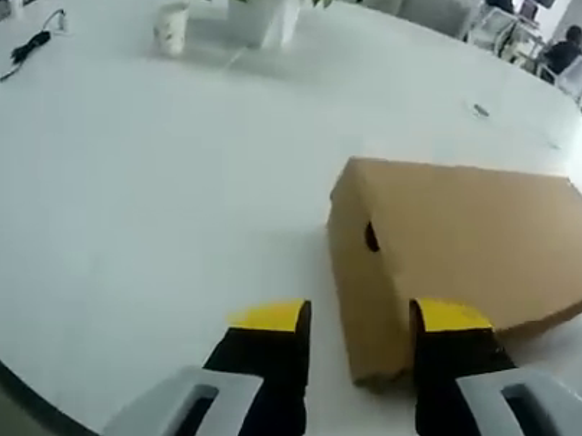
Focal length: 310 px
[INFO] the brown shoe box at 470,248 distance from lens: 17.4 centimeters
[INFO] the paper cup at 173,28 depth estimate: 41.9 centimeters
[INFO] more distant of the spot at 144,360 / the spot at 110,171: The spot at 110,171
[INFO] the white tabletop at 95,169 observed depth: 29.5 centimeters
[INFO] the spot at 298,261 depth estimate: 27.1 centimeters
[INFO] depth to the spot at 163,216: 27.8 centimeters
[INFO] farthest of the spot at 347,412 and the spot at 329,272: The spot at 329,272
